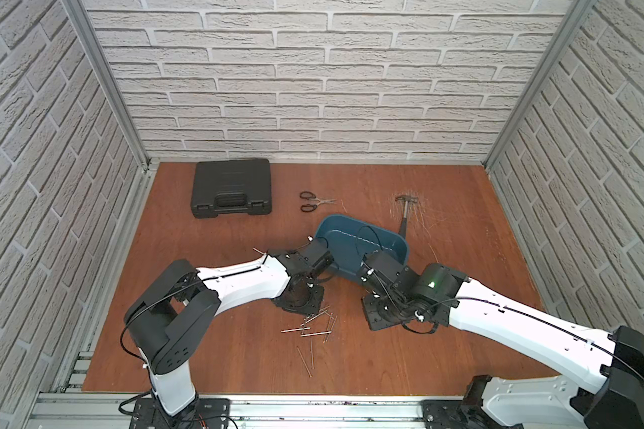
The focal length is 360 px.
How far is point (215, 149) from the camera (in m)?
1.237
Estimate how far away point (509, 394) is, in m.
0.600
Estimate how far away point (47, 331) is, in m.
0.801
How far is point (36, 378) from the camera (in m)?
0.776
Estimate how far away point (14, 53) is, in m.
0.689
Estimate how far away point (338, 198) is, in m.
1.133
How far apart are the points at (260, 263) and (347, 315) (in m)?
0.383
